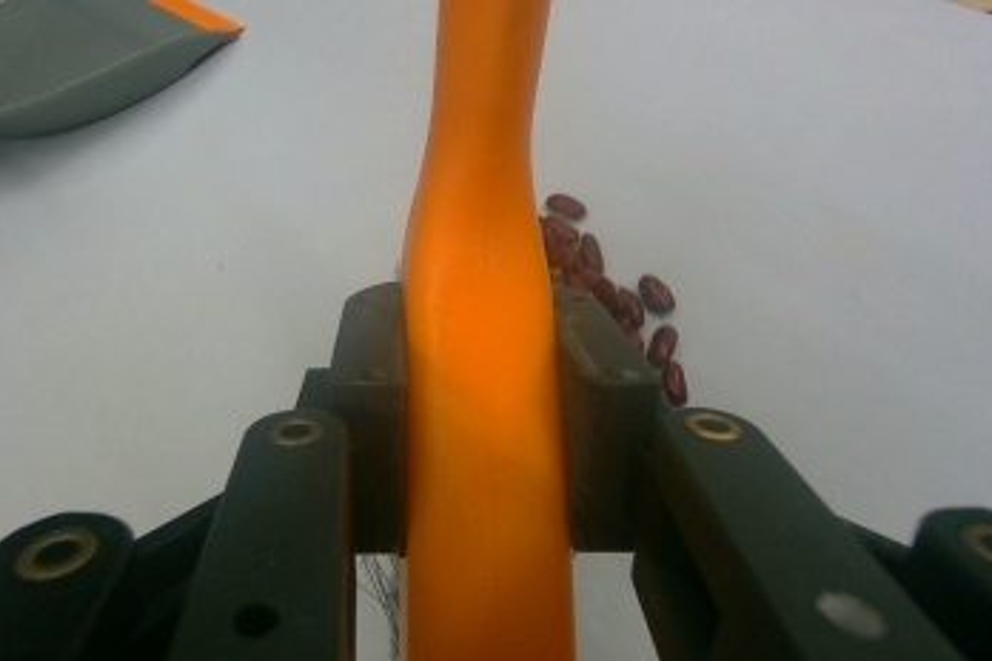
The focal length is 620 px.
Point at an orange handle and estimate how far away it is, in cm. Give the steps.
Pixel: (486, 528)
Endpoints: (409, 341), (554, 341)
Size in the image = 554 - 409 = 145 px
Real size ~ 1.8 cm
Distance from the camera = focal length * real size / size in the image = 620 * 1.8 / 145 = 7.7 cm
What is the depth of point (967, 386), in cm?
18.7
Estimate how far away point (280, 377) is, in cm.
22.7
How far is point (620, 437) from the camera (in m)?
0.07
